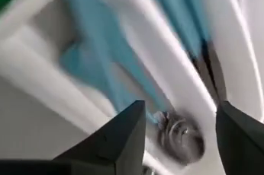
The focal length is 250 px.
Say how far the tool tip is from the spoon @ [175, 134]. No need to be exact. 9cm.
